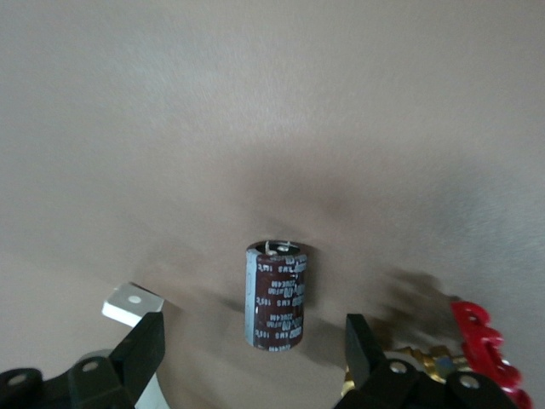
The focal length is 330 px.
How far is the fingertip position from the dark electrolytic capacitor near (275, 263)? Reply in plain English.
The straight-line distance between the gripper tips and the dark electrolytic capacitor near (275, 263) is 42 millimetres.
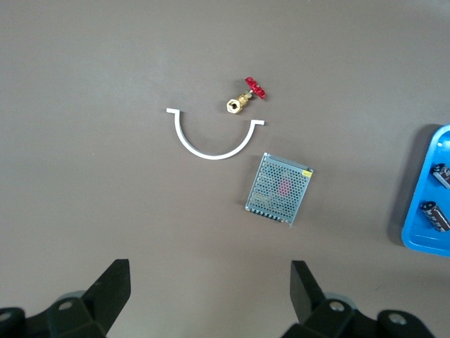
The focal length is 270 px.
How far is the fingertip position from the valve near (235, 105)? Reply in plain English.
The straight-line distance between the gripper tips and the valve near (235, 105) is 430 millimetres.
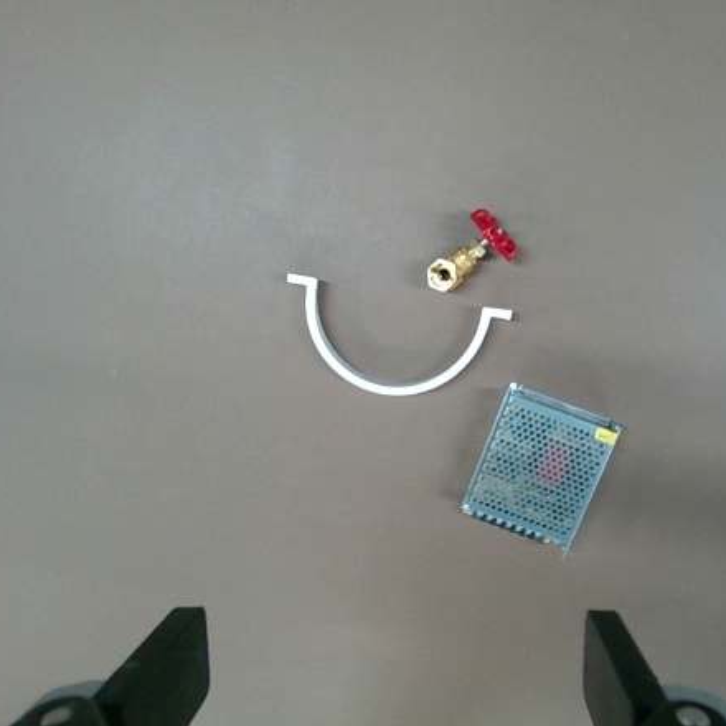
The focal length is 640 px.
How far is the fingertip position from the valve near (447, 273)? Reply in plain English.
The straight-line distance between the gripper tips and the valve near (447, 273) is 428 millimetres.
